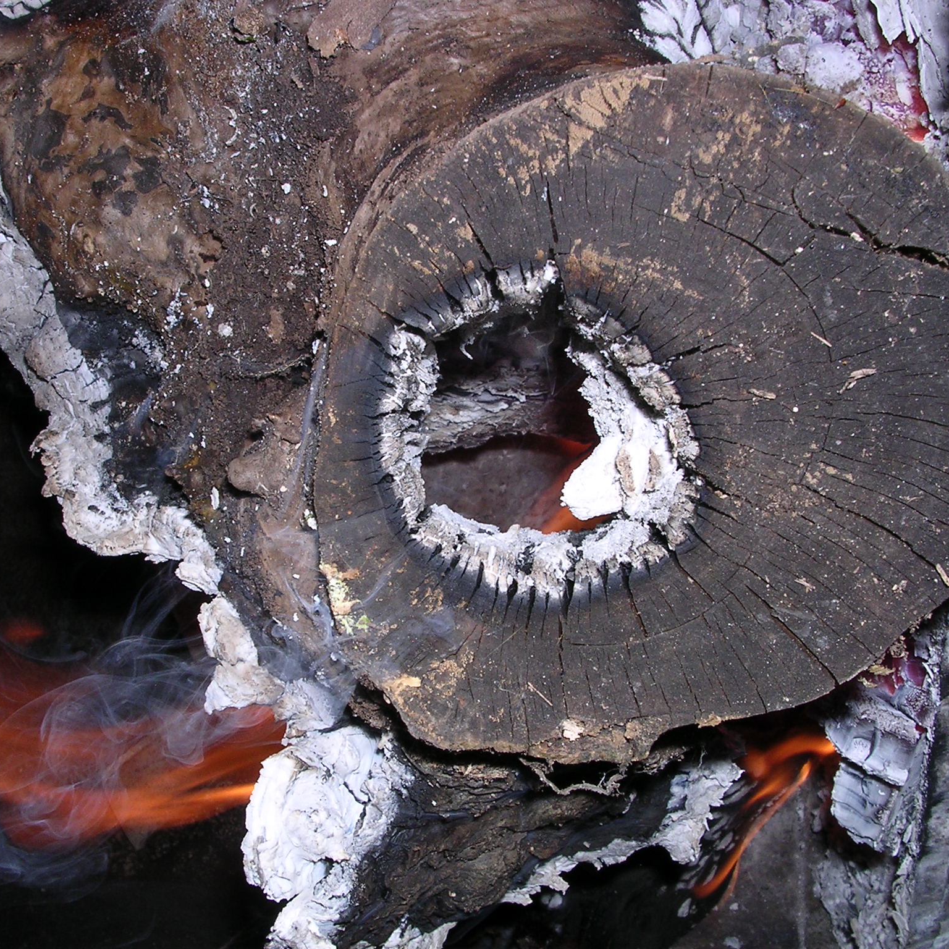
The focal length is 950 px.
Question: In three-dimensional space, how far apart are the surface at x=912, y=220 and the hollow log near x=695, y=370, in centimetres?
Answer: About 7 cm.

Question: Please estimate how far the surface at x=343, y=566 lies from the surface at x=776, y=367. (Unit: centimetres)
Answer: About 15 cm.

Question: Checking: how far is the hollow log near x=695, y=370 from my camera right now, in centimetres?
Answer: About 29 cm.

